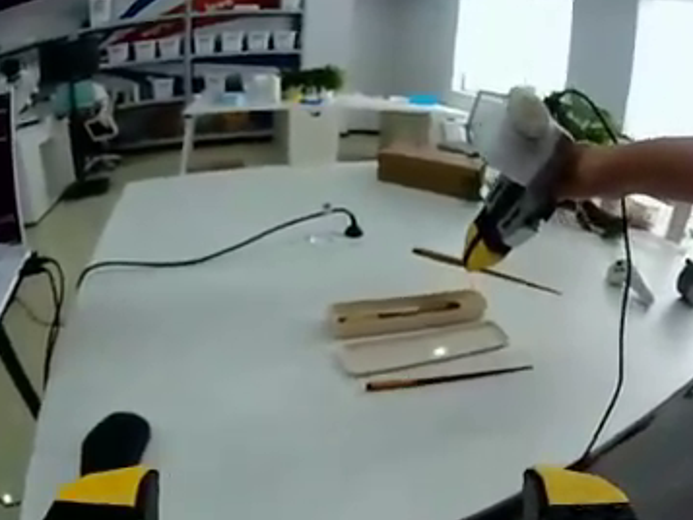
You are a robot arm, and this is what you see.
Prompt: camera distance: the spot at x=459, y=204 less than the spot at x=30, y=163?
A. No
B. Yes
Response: B. Yes

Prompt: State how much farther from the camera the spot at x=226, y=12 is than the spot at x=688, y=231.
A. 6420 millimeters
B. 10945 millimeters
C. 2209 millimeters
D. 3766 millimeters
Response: D. 3766 millimeters

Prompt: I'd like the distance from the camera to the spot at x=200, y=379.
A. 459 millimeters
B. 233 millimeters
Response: A. 459 millimeters

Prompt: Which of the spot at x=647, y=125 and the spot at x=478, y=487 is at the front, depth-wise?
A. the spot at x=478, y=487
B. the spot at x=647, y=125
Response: A. the spot at x=478, y=487

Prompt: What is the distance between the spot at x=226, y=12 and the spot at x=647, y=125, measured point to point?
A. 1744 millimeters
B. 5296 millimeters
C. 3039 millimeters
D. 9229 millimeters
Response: B. 5296 millimeters

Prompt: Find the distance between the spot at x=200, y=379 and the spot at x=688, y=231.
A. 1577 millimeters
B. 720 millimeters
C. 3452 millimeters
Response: A. 1577 millimeters

